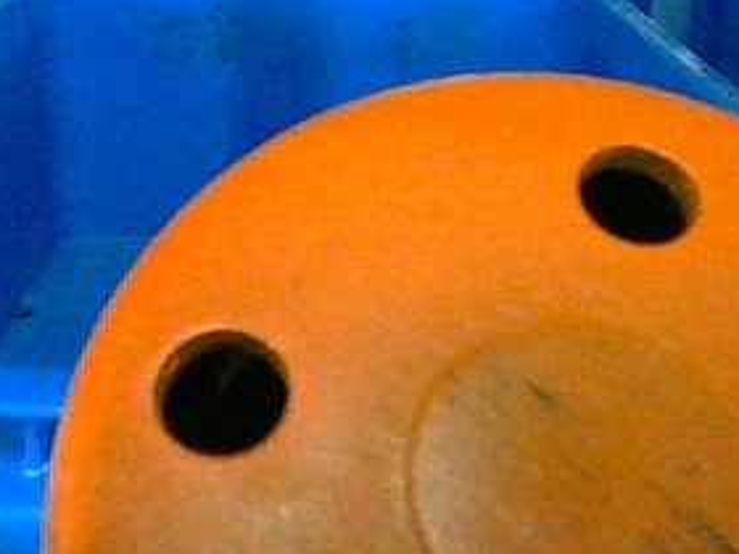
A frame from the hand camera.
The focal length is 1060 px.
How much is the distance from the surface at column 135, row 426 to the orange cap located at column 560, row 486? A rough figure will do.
28 mm
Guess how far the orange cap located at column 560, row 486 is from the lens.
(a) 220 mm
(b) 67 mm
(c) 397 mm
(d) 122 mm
(b) 67 mm
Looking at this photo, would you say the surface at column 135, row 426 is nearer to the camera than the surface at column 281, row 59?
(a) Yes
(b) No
(a) Yes
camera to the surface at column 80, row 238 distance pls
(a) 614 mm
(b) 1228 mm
(a) 614 mm
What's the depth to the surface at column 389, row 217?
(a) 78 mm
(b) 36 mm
(a) 78 mm
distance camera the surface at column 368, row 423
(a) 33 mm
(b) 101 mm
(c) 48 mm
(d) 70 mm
(d) 70 mm
